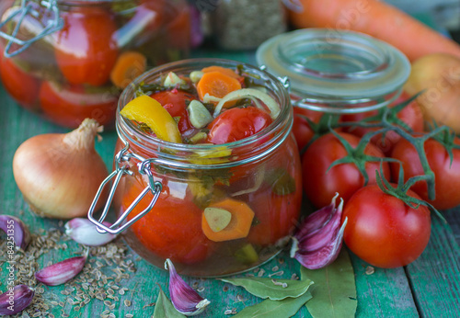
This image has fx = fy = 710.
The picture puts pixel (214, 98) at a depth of 40.3 cm.
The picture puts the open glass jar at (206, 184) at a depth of 38.4 cm.
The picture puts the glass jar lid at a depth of 52.3 cm.
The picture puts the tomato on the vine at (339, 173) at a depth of 43.6 cm.
